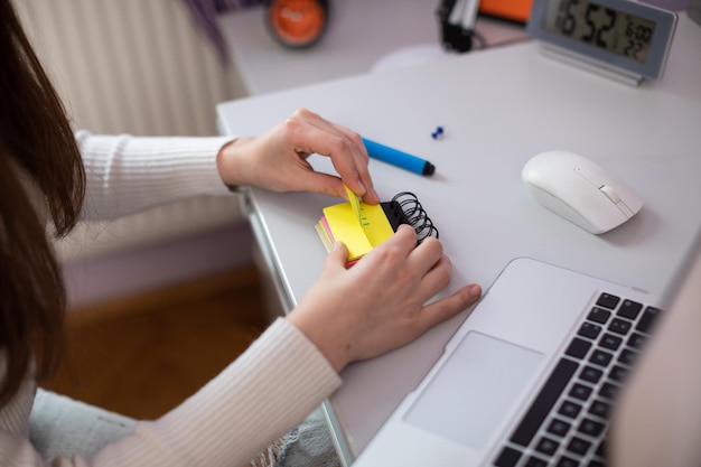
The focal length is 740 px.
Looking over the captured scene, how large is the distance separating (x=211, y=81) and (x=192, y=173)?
0.66m

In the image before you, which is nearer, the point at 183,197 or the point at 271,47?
the point at 183,197

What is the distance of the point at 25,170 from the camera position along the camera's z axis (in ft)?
2.50

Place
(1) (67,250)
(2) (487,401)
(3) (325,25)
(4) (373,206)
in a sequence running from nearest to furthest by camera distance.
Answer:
(2) (487,401), (4) (373,206), (3) (325,25), (1) (67,250)

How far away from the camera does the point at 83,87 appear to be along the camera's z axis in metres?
1.41

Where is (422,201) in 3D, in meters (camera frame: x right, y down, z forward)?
(0.08, -0.03, 0.77)

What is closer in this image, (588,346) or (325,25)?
(588,346)

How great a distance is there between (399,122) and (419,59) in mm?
305

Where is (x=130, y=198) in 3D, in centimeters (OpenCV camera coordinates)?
(-28, -4, 92)

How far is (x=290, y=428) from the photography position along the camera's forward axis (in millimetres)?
628

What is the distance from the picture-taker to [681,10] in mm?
1031

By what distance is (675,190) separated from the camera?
0.76 m

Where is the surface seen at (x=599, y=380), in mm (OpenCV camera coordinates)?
(192, 113, 568)

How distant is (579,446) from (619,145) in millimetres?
416

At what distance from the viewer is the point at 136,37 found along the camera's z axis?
1402 mm

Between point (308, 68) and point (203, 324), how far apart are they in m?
0.77

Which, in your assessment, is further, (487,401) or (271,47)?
(271,47)

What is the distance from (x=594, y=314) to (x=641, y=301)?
4 centimetres

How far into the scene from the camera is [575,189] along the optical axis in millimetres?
722

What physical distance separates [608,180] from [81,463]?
0.55m

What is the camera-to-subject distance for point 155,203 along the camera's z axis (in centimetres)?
93

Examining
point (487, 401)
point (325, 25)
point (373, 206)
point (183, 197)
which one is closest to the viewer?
point (487, 401)

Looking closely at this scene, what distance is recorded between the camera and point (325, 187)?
77 centimetres
